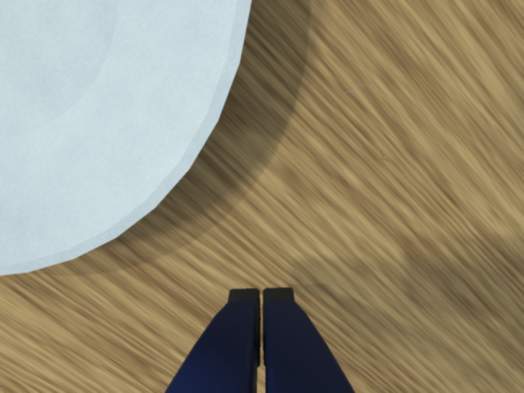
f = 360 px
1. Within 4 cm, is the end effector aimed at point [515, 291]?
No.
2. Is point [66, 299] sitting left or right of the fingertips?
Left.
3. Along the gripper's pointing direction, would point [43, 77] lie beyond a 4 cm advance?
No.
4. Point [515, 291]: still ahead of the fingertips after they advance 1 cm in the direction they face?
Yes.
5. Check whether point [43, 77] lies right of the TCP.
No.
